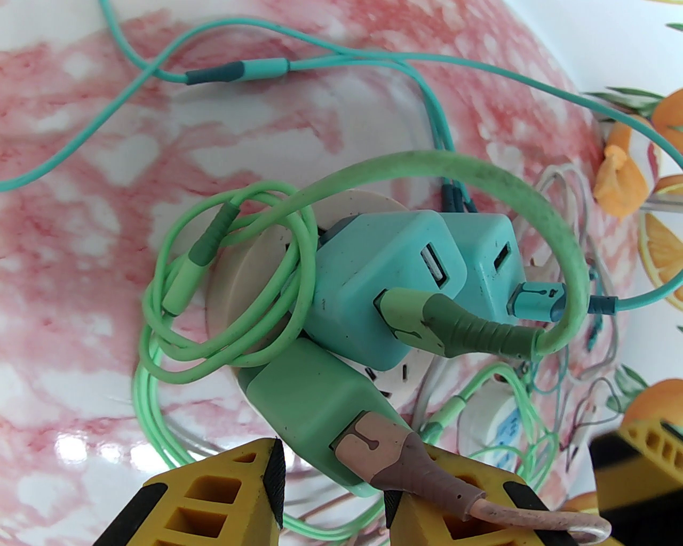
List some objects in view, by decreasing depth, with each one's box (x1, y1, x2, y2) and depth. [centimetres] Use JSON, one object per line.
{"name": "white cable", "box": [512, 163, 589, 282], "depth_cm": 20.9}
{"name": "round white power strip", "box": [458, 379, 522, 472], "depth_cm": 20.6}
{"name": "white cable", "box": [411, 355, 449, 432], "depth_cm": 20.4}
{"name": "white cable", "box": [164, 416, 225, 458], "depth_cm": 13.8}
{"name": "round white power strip", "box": [206, 190, 432, 409], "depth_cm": 10.6}
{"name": "green charger", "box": [238, 338, 409, 497], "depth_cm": 8.1}

